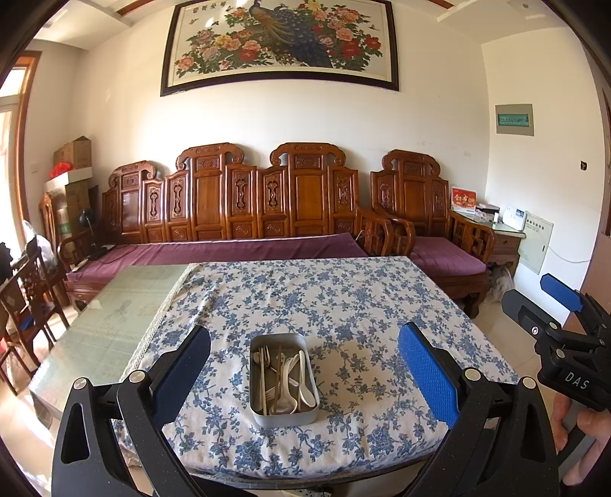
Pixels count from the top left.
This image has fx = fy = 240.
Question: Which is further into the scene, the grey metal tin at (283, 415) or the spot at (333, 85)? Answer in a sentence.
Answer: Comparing the spot at (333, 85) and the grey metal tin at (283, 415), the more distant object is the spot at (333, 85).

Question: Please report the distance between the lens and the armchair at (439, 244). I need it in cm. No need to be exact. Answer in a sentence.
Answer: The distance between the lens and the armchair at (439, 244) is 147 centimeters.

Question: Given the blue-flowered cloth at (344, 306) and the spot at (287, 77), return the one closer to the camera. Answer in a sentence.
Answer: Between the blue-flowered cloth at (344, 306) and the spot at (287, 77), the lens is nearest to the blue-flowered cloth at (344, 306).

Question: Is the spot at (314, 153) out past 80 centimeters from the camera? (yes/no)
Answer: Yes

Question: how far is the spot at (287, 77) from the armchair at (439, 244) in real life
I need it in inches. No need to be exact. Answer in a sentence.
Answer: The Euclidean distance from the armchair at (439, 244) to the spot at (287, 77) measures 63 inches.

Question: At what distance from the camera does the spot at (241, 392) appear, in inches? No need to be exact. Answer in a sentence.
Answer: The z-distance from the camera to the spot at (241, 392) is 16 inches.

